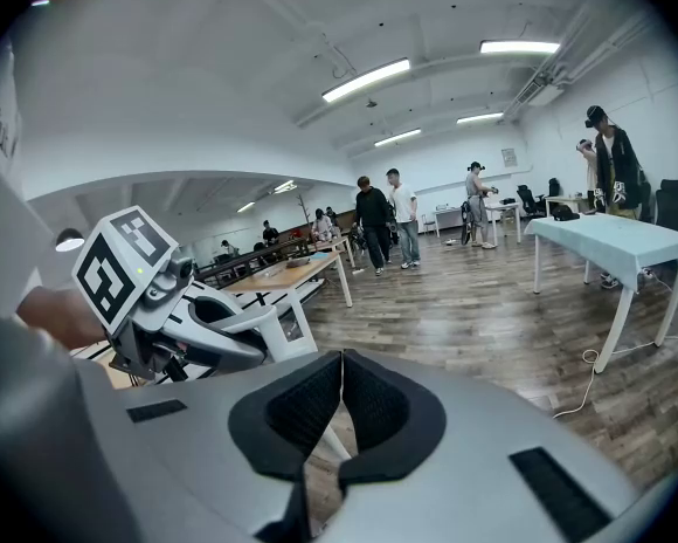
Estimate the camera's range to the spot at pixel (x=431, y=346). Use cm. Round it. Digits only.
125
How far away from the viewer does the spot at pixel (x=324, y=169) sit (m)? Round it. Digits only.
3.97
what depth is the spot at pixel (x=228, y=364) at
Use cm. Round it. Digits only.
14
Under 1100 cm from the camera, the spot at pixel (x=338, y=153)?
yes
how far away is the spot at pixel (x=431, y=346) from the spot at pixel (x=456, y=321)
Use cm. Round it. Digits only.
39
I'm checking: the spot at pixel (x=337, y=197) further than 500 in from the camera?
no
